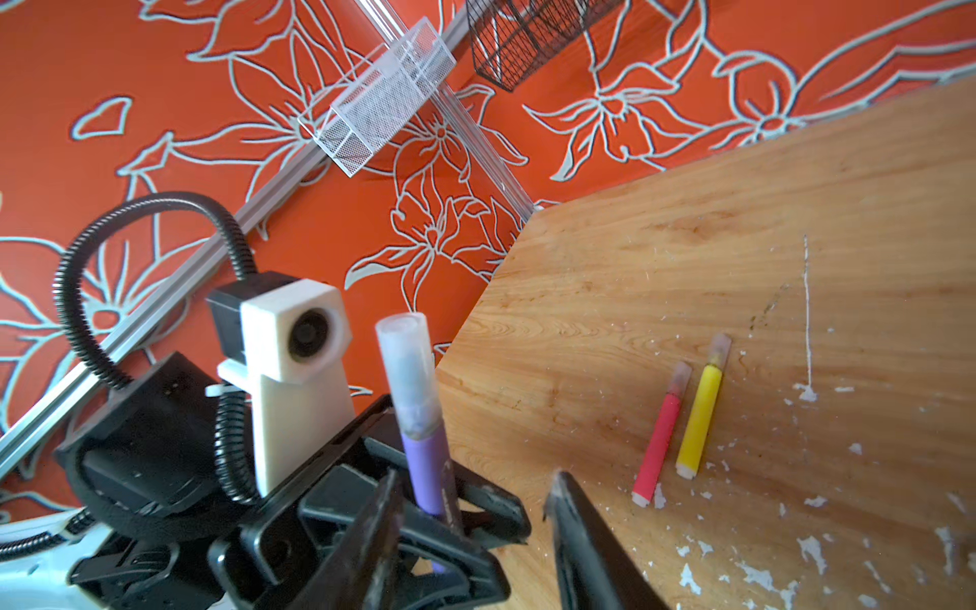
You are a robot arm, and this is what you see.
**Would a 20 centimeters advance along the gripper axis move the fingertips beyond the level of the pink pen at pixel [645, 484]? (yes/no)**
yes

**From the camera's perspective, does the hand sit right or left of the yellow pen at pixel [699, 420]?**
left

**OK, so which way does the pink pen at pixel [645, 484] need to be slid to line up with the gripper, left or right in this view?**
left

